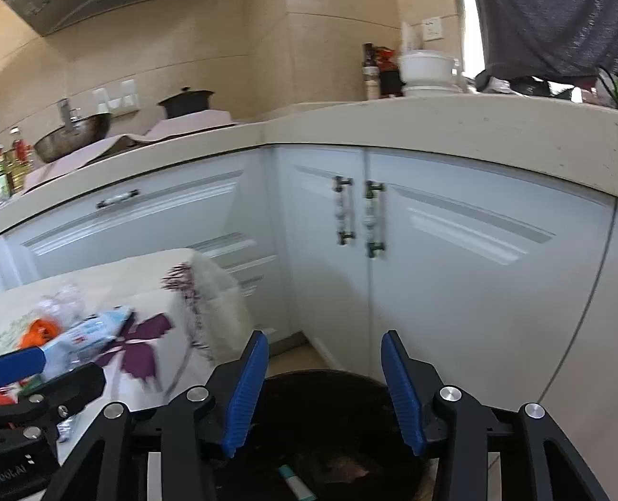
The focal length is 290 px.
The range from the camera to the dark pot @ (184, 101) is 81.3 cm.
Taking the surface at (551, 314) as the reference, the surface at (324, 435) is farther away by 18.7 cm.
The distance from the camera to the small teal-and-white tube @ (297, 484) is 34.2 cm.
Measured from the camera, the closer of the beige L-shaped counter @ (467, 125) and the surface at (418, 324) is the beige L-shaped counter @ (467, 125).
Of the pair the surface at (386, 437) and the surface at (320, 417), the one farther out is the surface at (320, 417).
